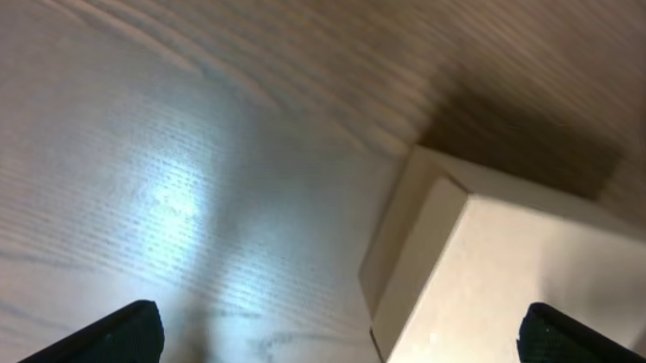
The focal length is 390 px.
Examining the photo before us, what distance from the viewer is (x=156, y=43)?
0.262 m

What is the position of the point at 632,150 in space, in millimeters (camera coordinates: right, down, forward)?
(284, -29, 340)

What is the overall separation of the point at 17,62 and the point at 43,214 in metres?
0.110

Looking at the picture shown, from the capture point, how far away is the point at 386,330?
0.892 feet

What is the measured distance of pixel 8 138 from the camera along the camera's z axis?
0.898 ft

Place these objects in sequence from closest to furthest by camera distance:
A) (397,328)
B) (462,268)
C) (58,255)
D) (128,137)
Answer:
1. (462,268)
2. (397,328)
3. (128,137)
4. (58,255)

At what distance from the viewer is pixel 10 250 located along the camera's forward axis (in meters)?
0.304

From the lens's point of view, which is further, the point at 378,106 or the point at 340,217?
the point at 340,217

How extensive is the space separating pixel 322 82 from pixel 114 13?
142 mm

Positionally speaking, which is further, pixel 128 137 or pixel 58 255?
pixel 58 255

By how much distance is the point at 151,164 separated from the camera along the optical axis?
292 millimetres

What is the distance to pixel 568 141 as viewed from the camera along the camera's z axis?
1.076 ft

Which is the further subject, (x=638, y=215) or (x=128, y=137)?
(x=638, y=215)

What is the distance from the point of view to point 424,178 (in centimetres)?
28.2

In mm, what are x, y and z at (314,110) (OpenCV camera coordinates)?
(-6, -53, 291)

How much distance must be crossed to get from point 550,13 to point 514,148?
0.352ft

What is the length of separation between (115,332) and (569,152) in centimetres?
36.8

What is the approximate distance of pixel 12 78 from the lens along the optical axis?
260mm

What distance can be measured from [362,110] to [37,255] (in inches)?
10.98

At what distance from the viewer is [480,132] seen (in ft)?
1.032

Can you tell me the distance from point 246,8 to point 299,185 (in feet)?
0.440

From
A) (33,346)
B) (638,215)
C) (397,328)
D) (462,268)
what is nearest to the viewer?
(462,268)

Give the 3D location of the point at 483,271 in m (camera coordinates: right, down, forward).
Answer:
(0.102, 0.057, 0.239)
